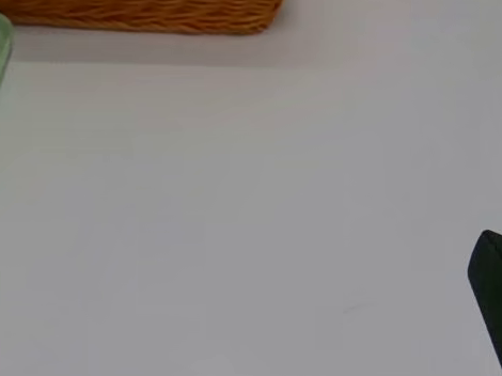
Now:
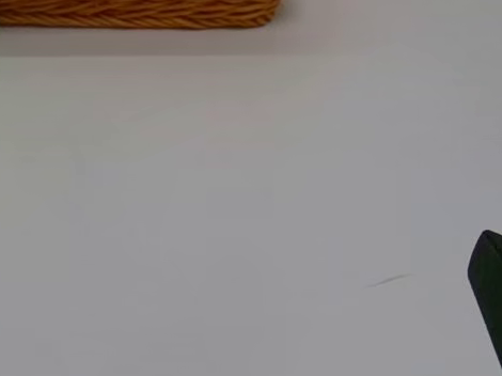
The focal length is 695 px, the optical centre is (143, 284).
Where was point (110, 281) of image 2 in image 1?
[119, 303]
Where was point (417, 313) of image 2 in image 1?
[371, 341]
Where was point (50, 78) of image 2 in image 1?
[64, 87]
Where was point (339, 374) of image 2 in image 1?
out of view
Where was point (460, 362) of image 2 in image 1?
out of view
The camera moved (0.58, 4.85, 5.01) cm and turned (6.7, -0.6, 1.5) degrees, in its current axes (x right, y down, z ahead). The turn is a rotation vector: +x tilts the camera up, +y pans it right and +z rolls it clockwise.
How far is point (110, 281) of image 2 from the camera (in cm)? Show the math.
Match in image 1: (119, 303)
Lens distortion: small
Corrected for the turn = (119, 303) rotated by (-6.7, 0.6, -1.5) degrees = (128, 385)
Parallax in y = 385 - 281 = 104 px
Pixels from centre = 385 - 284 = 101 px
Depth = (focal length · move down - pixels from centre · move ahead) / parallax = (695 · 4.85 - 101 · 5.01) / 104 = (3370.75 - 506.01) / 104 = 2864.74 / 104 = 27.5 cm
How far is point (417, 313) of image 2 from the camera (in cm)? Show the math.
Match in image 1: (371, 341)
Lens distortion: small
Corrected for the turn = (371, 341) rotated by (-6.7, 0.6, -1.5) degrees = (385, 418)
Parallax in y = 418 - 313 = 105 px
Pixels from centre = 418 - 284 = 134 px
Depth = (focal length · move down - pixels from centre · move ahead) / parallax = (695 · 4.85 - 134 · 5.01) / 105 = (3370.75 - 671.34) / 105 = 2699.41 / 105 = 25.7 cm
